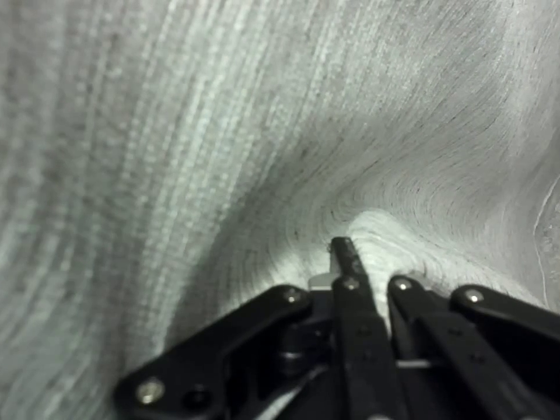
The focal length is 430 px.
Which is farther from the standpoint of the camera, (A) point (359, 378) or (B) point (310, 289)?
(B) point (310, 289)

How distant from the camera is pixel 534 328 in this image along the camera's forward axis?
0.349 ft

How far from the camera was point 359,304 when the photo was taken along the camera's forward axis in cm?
11.5

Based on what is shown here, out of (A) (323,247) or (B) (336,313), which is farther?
(A) (323,247)

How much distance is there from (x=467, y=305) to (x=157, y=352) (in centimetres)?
8.3

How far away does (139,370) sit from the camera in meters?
0.09

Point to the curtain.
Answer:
(158, 146)

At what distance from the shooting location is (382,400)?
75mm

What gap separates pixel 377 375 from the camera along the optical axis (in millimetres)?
83

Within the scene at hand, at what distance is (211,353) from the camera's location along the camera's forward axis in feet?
0.32

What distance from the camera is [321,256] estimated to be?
0.16 metres

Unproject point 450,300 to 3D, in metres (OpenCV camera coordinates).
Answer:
(0.049, 0.026, 0.124)

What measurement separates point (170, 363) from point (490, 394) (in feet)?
0.21

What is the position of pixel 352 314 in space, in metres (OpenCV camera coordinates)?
(0.018, 0.026, 0.106)

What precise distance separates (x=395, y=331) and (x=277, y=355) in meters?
0.03

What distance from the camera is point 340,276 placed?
0.439 ft
